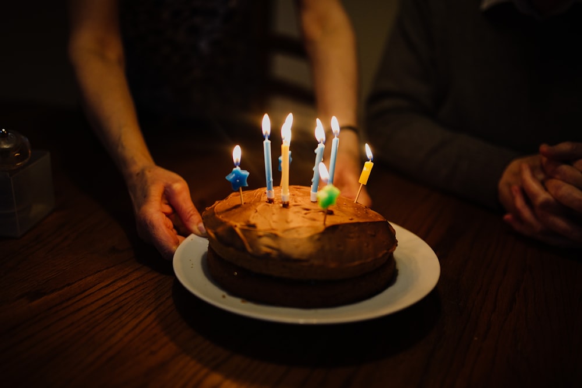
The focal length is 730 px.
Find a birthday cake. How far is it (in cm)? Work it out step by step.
Location: (298, 248)
Edges: (209, 239), (394, 262)
Size in the image = sqrt((394 - 209)**2 + (262 - 239)**2) = 186 px
Actual size ~ 18.7 cm
Depth = focal length * actual size / size in the image = 730 * 18.7 / 186 = 73.4 cm
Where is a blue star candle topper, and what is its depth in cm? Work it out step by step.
Location: (237, 173)
Edges: (236, 145), (241, 204)
Size in the image = sqrt((241 - 236)**2 + (204 - 145)**2) = 59 px
Actual size ~ 6.4 cm
Depth = focal length * actual size / size in the image = 730 * 6.4 / 59 = 79.2 cm
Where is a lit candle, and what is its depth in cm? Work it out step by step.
Location: (284, 159)
Edges: (283, 205), (289, 113)
Size in the image = sqrt((289 - 283)**2 + (205 - 113)**2) = 92 px
Actual size ~ 9.8 cm
Depth = focal length * actual size / size in the image = 730 * 9.8 / 92 = 77.8 cm
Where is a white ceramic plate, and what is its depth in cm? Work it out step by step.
Location: (380, 304)
Edges: (185, 285), (436, 281)
Size in the image = sqrt((436 - 185)**2 + (285 - 281)**2) = 251 px
Actual size ~ 25.8 cm
Depth = focal length * actual size / size in the image = 730 * 25.8 / 251 = 75.0 cm
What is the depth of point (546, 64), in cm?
115.2
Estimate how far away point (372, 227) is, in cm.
76.4
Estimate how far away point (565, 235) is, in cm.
92.6
